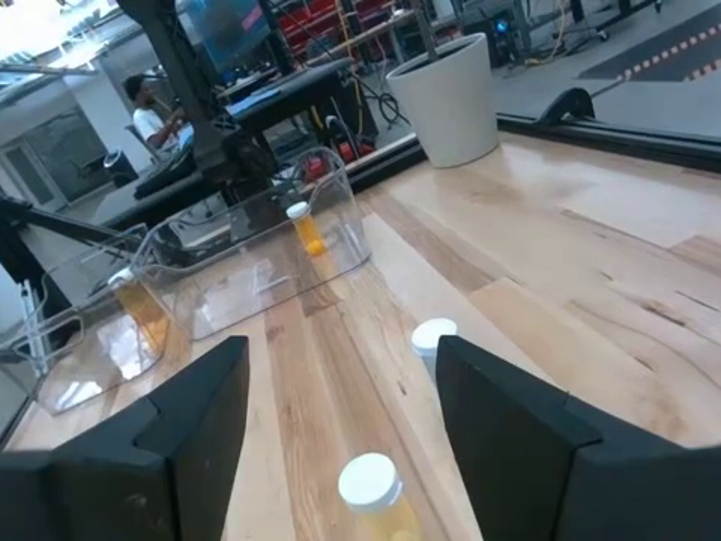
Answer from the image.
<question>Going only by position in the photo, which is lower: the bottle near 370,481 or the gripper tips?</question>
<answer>the bottle near 370,481</answer>
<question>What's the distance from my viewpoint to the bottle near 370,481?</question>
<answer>21.9 centimeters</answer>
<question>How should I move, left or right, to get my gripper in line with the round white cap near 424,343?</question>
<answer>right</answer>
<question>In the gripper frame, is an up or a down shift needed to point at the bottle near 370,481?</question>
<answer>down</answer>
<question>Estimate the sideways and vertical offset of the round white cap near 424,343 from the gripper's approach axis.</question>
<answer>6.6 centimeters right, 8.3 centimeters down</answer>
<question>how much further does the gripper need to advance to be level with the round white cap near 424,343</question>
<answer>15.6 centimeters</answer>
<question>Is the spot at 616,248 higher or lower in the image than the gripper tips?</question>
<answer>higher</answer>
